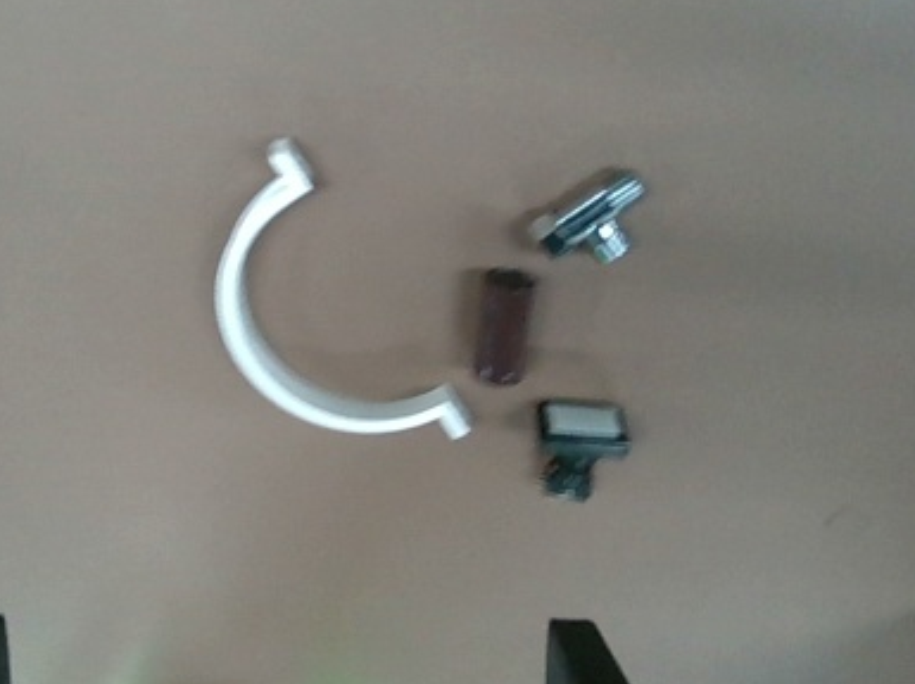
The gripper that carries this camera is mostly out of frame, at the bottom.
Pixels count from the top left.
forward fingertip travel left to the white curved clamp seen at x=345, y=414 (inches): 15.1
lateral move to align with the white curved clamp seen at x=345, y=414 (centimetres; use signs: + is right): 1.6
